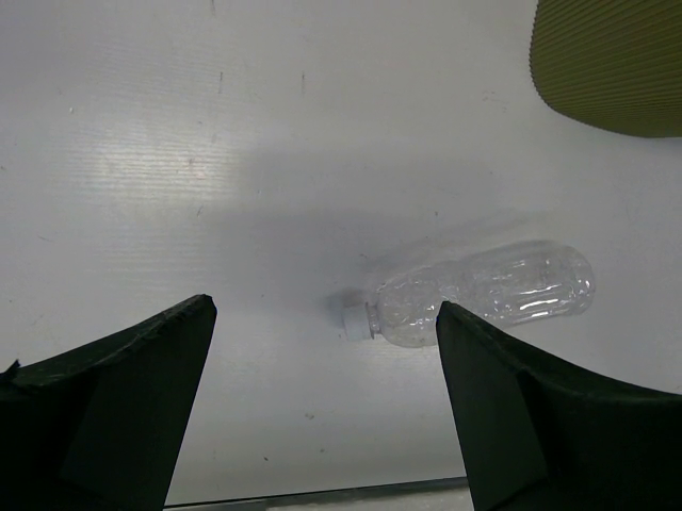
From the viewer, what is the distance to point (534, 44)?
0.360m

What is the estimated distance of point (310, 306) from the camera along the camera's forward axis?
0.371m

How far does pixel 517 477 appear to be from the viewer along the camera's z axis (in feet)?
0.271

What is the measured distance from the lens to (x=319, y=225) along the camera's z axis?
0.358 meters

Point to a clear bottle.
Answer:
(485, 293)

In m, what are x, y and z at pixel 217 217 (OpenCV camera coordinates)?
(-0.100, -0.034, 0.340)

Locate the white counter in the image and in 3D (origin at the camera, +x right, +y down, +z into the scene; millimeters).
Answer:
(213, 160), at (-101, -79, 331)

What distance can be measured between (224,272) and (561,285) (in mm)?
327

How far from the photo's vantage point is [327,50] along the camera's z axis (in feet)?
1.091

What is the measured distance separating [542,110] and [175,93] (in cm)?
31.8

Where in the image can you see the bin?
(613,64)

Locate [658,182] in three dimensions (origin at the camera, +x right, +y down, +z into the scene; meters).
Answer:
(0.324, -0.079, 0.422)

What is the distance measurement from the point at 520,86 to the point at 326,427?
1.185 feet

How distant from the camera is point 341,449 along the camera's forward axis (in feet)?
1.333

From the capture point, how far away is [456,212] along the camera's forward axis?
1.253 feet

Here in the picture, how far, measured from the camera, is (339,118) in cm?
34.4

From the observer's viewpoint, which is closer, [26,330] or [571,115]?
[26,330]

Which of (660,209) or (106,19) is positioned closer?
(106,19)

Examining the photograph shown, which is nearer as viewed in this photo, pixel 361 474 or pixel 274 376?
pixel 274 376

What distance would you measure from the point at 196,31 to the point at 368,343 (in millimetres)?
293
